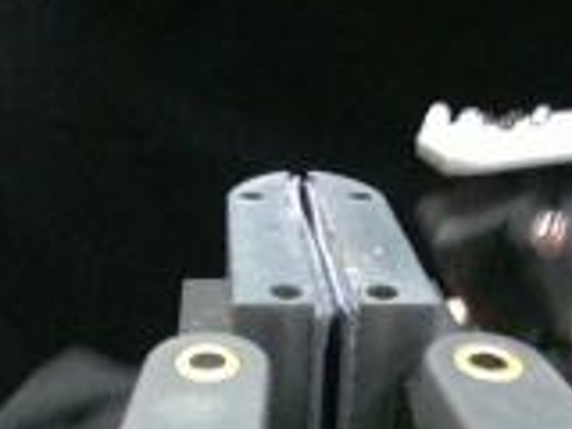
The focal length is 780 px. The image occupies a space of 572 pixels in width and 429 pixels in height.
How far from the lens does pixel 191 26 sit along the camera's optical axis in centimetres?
102.7

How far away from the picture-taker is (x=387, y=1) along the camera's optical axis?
3.115ft

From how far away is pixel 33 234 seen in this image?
1.199 meters

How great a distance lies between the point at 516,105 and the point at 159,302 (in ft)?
1.880

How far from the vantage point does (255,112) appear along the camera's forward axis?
40.76 inches

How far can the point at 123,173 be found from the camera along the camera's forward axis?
111.9 cm

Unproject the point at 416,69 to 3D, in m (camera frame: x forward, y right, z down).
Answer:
(0.964, 0.160, -0.180)

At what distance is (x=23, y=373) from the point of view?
50.38 inches

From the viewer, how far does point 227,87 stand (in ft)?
3.401

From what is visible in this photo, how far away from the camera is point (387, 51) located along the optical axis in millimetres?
966

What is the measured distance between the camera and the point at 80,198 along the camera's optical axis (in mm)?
1154

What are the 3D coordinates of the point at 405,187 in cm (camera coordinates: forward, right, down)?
(100.6, 15.1, -3.5)

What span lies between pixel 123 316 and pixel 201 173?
270 mm

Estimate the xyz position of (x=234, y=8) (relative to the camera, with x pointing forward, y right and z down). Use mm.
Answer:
(1004, -69, -270)
